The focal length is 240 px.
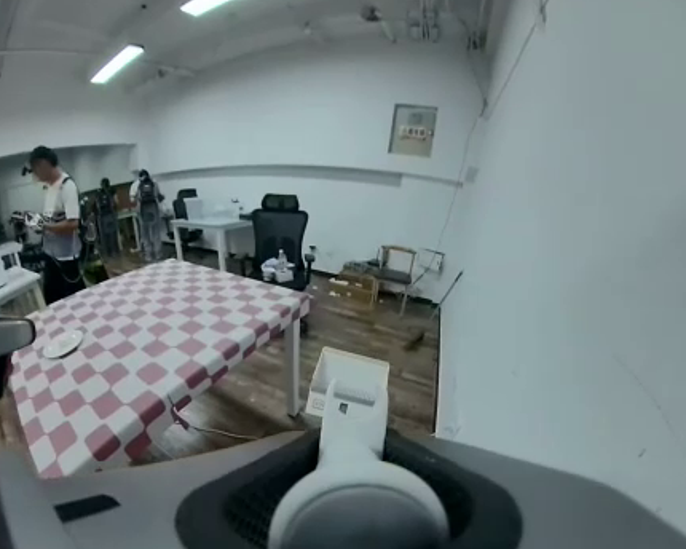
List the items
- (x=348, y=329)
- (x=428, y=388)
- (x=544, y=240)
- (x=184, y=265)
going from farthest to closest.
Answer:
(x=348, y=329)
(x=428, y=388)
(x=184, y=265)
(x=544, y=240)

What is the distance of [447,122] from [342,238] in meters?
1.800

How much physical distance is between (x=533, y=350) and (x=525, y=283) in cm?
24.4

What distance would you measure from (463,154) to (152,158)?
5171 millimetres

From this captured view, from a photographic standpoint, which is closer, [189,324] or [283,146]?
[189,324]

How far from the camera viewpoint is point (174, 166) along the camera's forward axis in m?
3.668

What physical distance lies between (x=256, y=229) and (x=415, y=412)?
2025 mm

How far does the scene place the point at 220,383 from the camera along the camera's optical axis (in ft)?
4.553

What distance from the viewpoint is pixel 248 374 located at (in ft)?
4.929

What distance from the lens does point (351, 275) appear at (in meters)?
2.917

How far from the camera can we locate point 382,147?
8.471 feet

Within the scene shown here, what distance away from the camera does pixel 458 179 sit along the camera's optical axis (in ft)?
7.801

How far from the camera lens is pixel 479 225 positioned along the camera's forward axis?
1.583m

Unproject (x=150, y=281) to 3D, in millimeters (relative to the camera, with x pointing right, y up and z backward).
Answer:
(-943, -5, -1017)

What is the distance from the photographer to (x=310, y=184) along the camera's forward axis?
3.051 meters

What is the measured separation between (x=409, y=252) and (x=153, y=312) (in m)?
2.338

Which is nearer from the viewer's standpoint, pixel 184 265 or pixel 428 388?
pixel 184 265

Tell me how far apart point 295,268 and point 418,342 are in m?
1.293

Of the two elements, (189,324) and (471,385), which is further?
(471,385)

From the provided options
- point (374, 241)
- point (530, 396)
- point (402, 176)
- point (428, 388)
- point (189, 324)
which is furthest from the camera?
point (374, 241)

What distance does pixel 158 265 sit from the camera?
1.224 meters

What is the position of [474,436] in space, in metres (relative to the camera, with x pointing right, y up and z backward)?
(0.435, -0.521, -0.612)

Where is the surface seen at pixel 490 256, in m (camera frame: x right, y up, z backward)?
(0.746, 0.112, -1.112)
